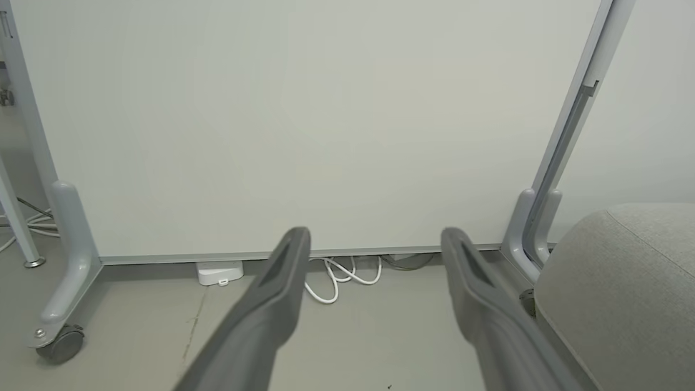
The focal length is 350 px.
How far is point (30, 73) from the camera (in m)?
0.494
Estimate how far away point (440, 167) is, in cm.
75.5
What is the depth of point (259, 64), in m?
0.569
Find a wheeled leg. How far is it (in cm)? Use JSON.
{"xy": [55, 337], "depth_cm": 53.4}
